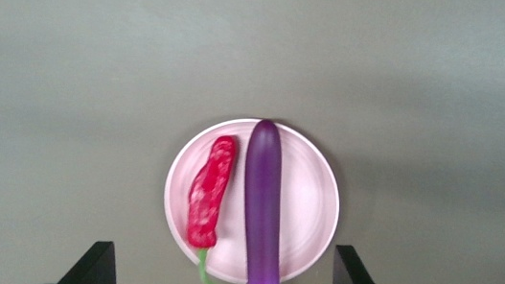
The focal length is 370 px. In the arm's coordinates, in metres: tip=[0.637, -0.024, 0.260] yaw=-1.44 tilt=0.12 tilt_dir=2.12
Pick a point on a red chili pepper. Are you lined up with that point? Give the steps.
Red chili pepper: at (210, 183)
Spot straight below the gripper: (262, 156)
Gap right in the image ≈ -0.061 m
Gap up in the image ≈ -0.036 m
Image right, in the arm's axes = (cos(yaw), sin(yaw)) = (cos(-1.44), sin(-1.44)) = (0.130, -0.991)
Image up, in the arm's axes = (-sin(yaw), cos(yaw)) = (0.991, 0.130)
Move = gap right × image right + gap up × image up = -0.061 × (0.130, -0.991) + (-0.036) × (0.991, 0.130) = (-0.044, 0.056) m
Target = tip + move = (0.637, -0.024) + (-0.044, 0.056) = (0.593, 0.032) m
Distance to move = √((-0.044)² + 0.056²) = 0.071 m
Lined up (within 0.02 m)? 0.071 ≥ 0.02, so no
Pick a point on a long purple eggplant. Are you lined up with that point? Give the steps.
Long purple eggplant: at (263, 159)
Spot straight below the gripper: (262, 156)
Gap right in the image ≈ 0.000 m
Gap up in the image ≈ -0.004 m
Image right, in the arm's axes = (cos(yaw), sin(yaw)) = (cos(-1.44), sin(-1.44)) = (0.130, -0.991)
Image up, in the arm's axes = (-sin(yaw), cos(yaw)) = (0.991, 0.130)
Move = gap right × image right + gap up × image up = 0.000 × (0.130, -0.991) + (-0.004) × (0.991, 0.130) = (-0.004, -0.001) m
Target = tip + move = (0.637, -0.024) + (-0.004, -0.001) = (0.633, -0.025) m
Distance to move = √((-0.004)² + (-0.001)²) = 0.004 m
Lined up (within 0.02 m)? 0.004 < 0.02, so yes
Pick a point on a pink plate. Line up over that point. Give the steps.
Pink plate: at (309, 194)
Spot straight below the gripper: (262, 156)
Gap right in the image ≈ 0.051 m
Gap up in the image ≈ -0.053 m
Image right, in the arm's axes = (cos(yaw), sin(yaw)) = (cos(-1.44), sin(-1.44)) = (0.130, -0.991)
Image up, in the arm's axes = (-sin(yaw), cos(yaw)) = (0.991, 0.130)
Move = gap right × image right + gap up × image up = 0.051 × (0.130, -0.991) + (-0.053) × (0.991, 0.130) = (-0.046, -0.057) m
Target = tip + move = (0.637, -0.024) + (-0.046, -0.057) = (0.591, -0.081) m
Distance to move = √((-0.046)² + (-0.057)²) = 0.073 m
Lined up before the move (within 0.02 m)? 0.073 ≥ 0.02, so no
